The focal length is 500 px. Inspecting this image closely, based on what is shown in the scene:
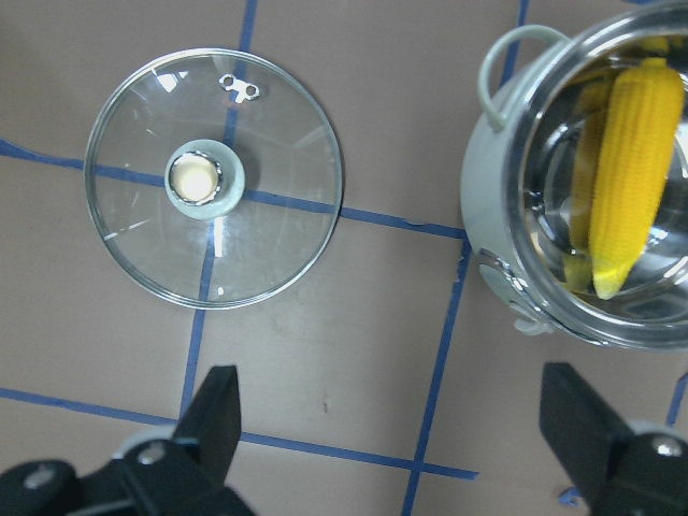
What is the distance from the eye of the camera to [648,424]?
0.494 metres

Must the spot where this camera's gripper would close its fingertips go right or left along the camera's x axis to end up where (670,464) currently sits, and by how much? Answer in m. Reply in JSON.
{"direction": "right", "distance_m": 0.048}

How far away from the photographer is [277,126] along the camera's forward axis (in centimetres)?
46.2

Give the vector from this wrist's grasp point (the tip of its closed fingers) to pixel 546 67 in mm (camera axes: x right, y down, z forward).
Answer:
(114, -161, 165)

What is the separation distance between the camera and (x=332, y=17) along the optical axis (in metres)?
0.449

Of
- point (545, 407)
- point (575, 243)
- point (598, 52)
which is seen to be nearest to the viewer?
point (545, 407)

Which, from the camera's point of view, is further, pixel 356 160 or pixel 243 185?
pixel 356 160

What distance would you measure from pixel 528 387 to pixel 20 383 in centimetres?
49.8

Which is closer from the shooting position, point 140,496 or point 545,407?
point 140,496

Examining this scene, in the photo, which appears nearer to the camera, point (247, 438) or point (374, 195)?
point (374, 195)

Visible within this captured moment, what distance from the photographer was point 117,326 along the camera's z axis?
1.591 ft

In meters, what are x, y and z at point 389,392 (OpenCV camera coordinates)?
(0.036, 0.134, 0.492)

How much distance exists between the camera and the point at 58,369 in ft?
1.609

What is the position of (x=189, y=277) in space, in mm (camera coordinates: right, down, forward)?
(-155, 21, 479)

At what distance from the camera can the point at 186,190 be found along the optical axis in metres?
0.404

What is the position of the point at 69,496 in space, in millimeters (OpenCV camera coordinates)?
(-52, 44, 92)

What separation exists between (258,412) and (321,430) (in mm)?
65

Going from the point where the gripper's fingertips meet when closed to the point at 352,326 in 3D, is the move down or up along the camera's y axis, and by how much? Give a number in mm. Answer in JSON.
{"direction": "down", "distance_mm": 29}

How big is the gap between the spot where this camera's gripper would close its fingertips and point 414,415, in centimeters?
35.9

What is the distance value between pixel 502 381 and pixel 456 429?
6.6cm

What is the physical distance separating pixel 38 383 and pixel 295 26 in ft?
1.383

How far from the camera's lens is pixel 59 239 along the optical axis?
47.5 centimetres

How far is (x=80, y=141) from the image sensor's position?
1.521 ft

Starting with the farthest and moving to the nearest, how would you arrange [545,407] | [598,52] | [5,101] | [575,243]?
1. [5,101]
2. [575,243]
3. [598,52]
4. [545,407]

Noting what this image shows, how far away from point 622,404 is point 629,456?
1.500ft

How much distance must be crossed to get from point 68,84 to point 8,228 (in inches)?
5.80

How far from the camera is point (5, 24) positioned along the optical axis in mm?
450
